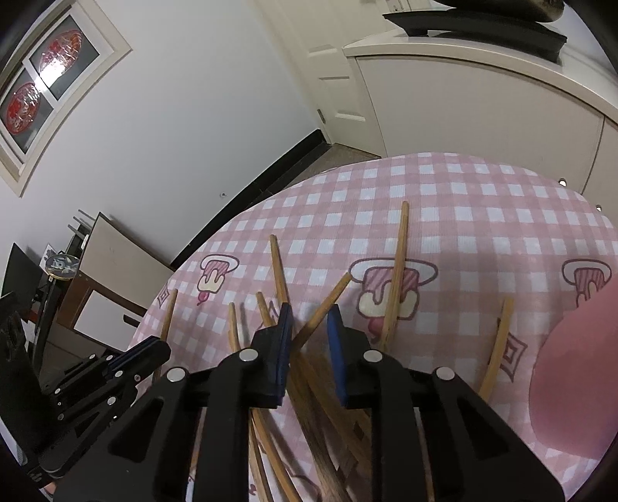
The camera sees pixel column 414, row 145 at a depth of thirty-six centimetres.
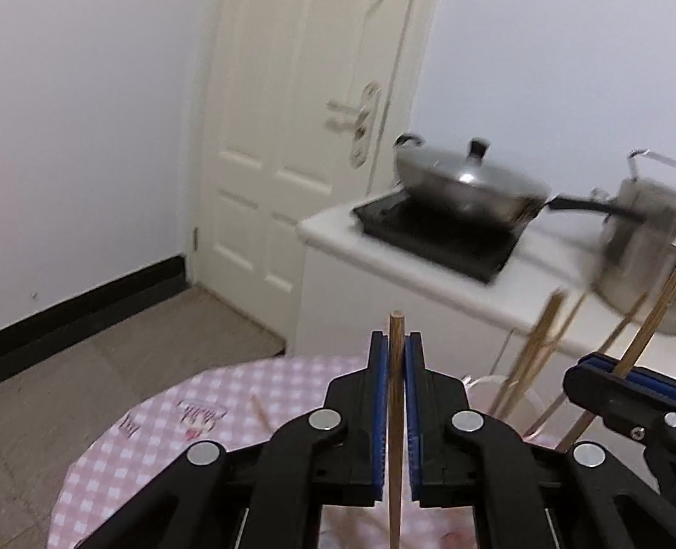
The camera sees pixel column 301, row 207 at a depth of one hundred thirty-two centimetres.
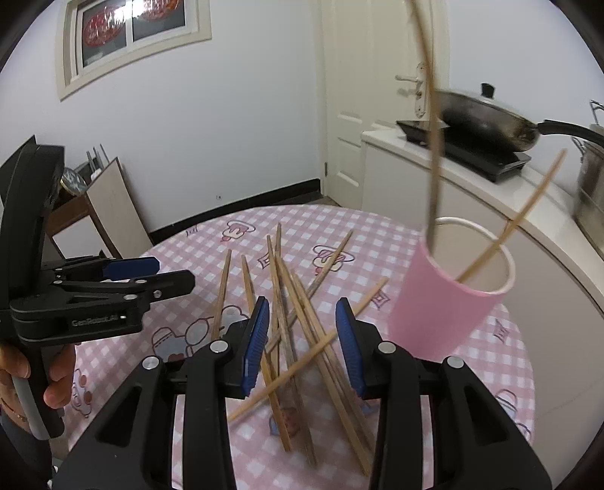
The camera sees pixel column 221, row 361 at a depth of seven centimetres.
